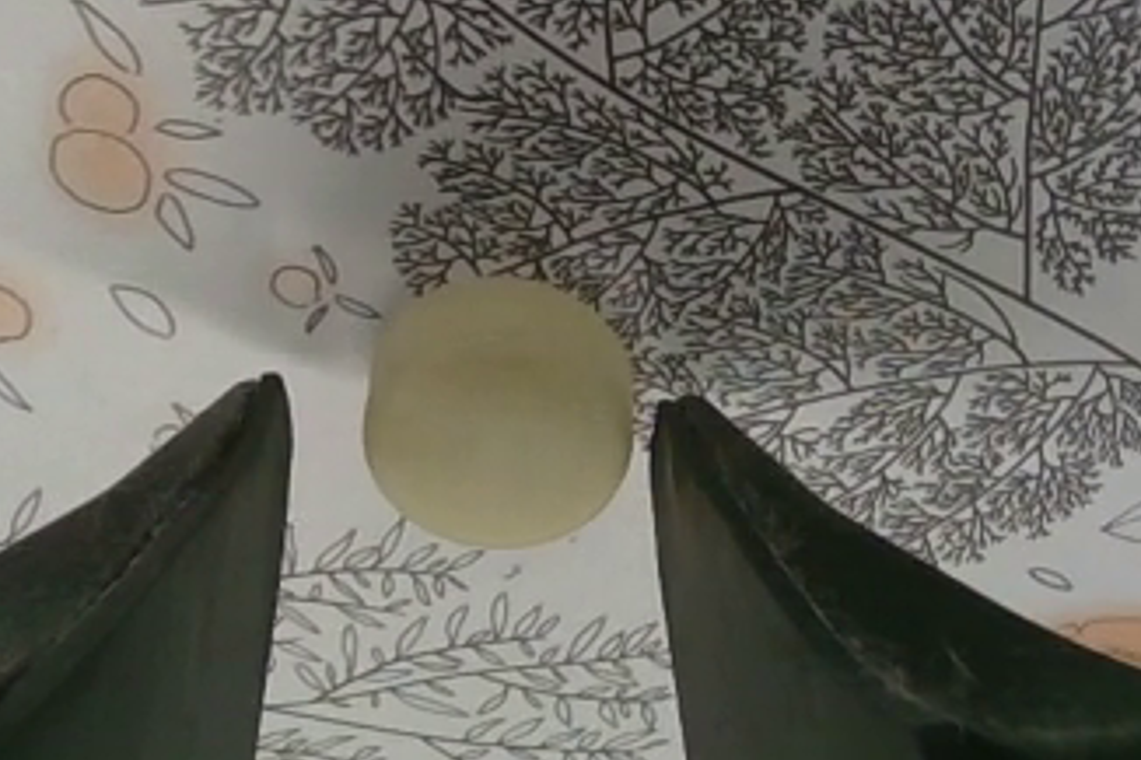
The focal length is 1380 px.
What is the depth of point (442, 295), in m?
0.15
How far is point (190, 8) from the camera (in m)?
0.14
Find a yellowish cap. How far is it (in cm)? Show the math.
Pixel: (498, 411)
Endpoints: (485, 548), (515, 280)
Span in pixels = sqrt((515 - 485)^2 + (548 - 280)^2) = 270 px
True span: about 2.9 cm
Distance from the camera = focal length * true span / span in pixels = 1380 * 2.9 / 270 = 14.8 cm
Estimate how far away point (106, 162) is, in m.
0.15
